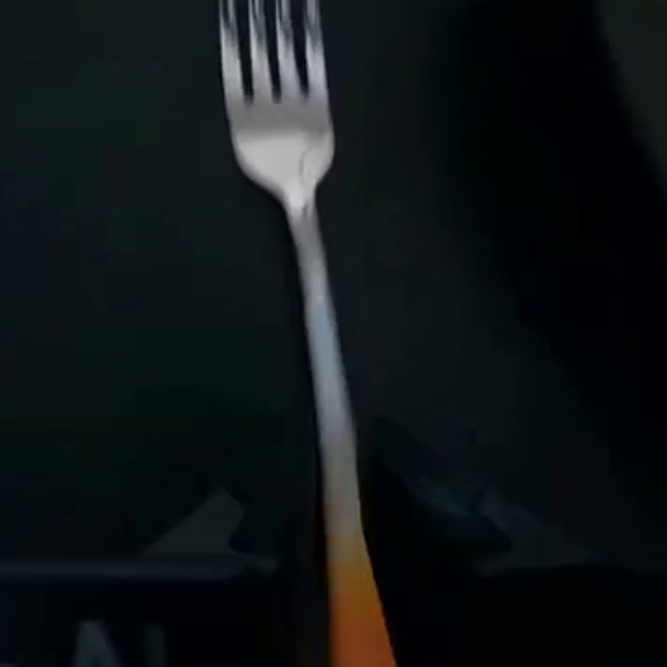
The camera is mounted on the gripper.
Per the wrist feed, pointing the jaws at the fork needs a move up.
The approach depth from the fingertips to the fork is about two inches.
